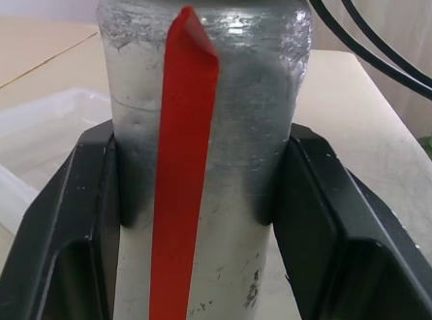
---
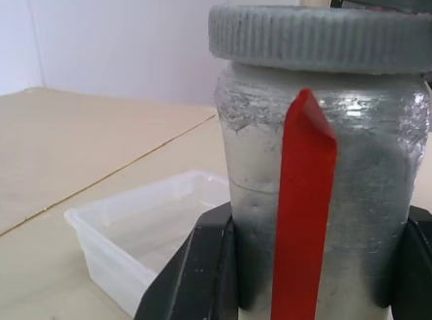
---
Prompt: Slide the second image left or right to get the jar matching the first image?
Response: Left.

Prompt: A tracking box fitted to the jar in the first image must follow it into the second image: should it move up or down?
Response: Down.

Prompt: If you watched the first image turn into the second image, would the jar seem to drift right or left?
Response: Right.

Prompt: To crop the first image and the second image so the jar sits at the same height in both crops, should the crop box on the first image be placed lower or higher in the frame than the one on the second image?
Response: Higher.

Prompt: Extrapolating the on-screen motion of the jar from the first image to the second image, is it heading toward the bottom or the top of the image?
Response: The bottom.

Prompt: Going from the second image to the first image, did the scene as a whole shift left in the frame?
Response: Yes.

